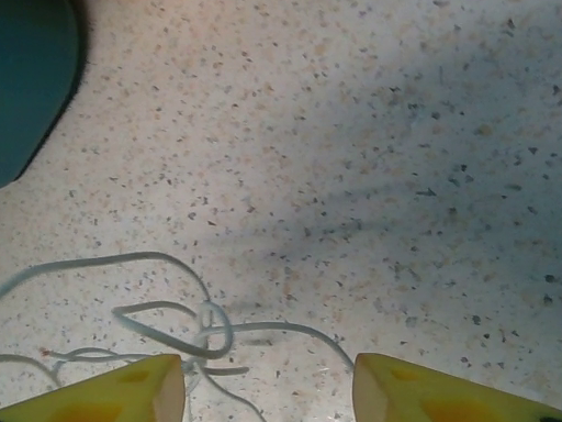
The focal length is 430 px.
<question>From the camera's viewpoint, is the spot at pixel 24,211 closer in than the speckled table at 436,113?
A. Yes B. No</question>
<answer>B. No</answer>
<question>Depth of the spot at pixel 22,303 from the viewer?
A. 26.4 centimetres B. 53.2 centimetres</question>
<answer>A. 26.4 centimetres</answer>
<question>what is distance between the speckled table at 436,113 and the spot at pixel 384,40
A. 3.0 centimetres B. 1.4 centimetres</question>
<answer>A. 3.0 centimetres</answer>
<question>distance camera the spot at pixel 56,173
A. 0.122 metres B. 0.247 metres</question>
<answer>B. 0.247 metres</answer>
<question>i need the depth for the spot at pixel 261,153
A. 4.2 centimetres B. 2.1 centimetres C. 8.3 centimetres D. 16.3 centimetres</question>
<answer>D. 16.3 centimetres</answer>
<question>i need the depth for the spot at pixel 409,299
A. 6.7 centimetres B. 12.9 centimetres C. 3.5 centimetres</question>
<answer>B. 12.9 centimetres</answer>
